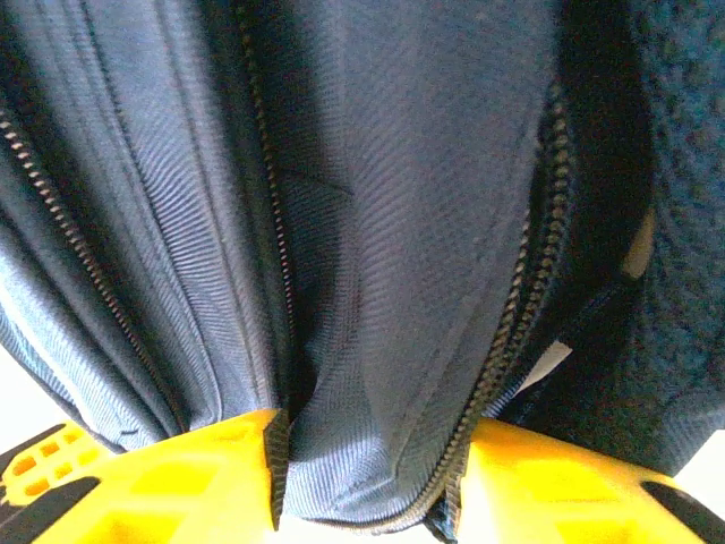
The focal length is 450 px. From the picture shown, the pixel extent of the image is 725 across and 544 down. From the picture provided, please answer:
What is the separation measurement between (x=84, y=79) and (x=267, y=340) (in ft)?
0.20

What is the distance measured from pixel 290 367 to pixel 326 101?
0.209 feet

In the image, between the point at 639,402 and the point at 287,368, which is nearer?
the point at 639,402

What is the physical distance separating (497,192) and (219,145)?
0.05m

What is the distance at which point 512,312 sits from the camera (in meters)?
0.07

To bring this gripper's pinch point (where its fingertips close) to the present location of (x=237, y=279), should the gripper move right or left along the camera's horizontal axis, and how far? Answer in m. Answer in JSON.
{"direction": "left", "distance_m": 0.027}

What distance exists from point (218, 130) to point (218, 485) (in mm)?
57

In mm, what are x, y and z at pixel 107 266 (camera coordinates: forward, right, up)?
(107, -61, 1)

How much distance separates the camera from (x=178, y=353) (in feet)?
0.39

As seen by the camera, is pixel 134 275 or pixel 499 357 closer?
pixel 499 357

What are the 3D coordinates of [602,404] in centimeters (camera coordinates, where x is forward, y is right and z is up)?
(8.2, 4.5, -2.5)

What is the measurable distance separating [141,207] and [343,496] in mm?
79

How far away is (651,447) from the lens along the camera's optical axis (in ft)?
0.25

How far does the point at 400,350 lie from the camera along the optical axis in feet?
0.26

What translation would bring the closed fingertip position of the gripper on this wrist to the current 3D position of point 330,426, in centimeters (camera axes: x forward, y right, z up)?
(0.7, -0.8, -0.1)

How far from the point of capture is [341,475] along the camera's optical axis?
101 millimetres

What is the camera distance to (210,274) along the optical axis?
0.10m

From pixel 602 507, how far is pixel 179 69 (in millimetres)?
89

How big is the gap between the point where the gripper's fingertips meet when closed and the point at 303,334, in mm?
27

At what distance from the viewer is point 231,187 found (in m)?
0.08

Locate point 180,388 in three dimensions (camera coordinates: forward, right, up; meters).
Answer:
(0.126, -0.051, -0.033)

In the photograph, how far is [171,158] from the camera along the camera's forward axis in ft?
0.27

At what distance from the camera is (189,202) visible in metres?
0.09

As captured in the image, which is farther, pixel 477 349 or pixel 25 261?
pixel 25 261
